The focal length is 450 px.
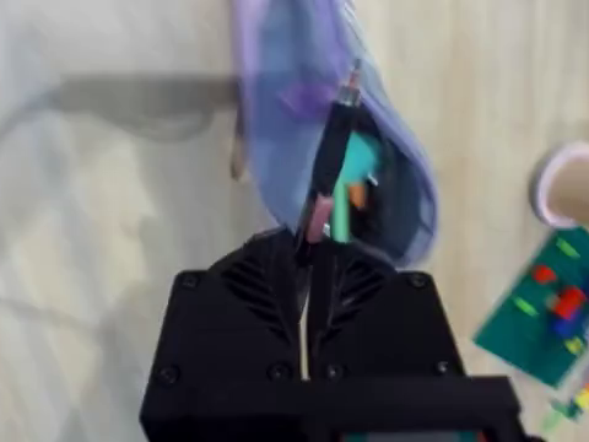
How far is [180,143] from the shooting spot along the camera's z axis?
0.311 metres

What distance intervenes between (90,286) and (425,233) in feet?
0.767

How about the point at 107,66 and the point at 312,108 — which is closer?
the point at 312,108

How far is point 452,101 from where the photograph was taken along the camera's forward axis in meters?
0.365

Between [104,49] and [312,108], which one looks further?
[104,49]

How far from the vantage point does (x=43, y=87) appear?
27.7cm

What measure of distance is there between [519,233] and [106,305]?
0.372m

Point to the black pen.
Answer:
[325,160]

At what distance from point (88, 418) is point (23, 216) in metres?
0.168

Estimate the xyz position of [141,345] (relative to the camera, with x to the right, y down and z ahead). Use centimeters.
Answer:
(-11.7, 9.6, 34.9)

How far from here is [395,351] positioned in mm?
132

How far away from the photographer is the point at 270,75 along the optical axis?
10.79 inches

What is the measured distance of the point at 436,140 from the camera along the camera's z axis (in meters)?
0.371

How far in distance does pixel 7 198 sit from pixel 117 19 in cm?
13.4

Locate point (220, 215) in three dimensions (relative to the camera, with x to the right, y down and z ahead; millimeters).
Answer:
(-55, -4, 335)

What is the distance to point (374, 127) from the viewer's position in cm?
30.4

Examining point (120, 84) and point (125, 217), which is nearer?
point (120, 84)

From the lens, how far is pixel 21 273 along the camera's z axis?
306mm
